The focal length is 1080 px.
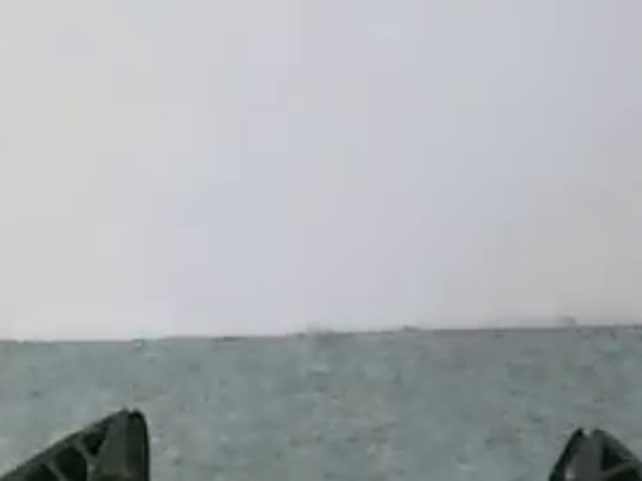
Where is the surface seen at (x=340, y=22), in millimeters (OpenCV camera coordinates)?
(9, -99, 494)

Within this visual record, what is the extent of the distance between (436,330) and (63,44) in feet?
0.767

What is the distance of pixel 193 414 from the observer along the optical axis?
513 mm

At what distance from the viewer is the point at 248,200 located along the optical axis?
54.4cm

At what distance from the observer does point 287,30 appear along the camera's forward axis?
1.641ft

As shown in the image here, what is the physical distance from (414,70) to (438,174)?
0.171 feet

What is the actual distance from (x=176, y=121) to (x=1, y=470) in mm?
187

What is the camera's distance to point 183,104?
526mm

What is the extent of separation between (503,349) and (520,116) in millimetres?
111

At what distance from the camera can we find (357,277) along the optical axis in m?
0.552

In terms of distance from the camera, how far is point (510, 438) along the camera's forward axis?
46.2 cm

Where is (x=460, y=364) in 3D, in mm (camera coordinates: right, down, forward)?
(65, 58, 519)

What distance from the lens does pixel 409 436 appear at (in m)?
0.474

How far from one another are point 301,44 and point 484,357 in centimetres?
17.1

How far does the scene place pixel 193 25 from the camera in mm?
507

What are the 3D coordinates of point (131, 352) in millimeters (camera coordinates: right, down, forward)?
(-102, 60, 577)

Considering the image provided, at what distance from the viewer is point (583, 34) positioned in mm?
478

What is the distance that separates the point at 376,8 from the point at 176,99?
0.108 metres
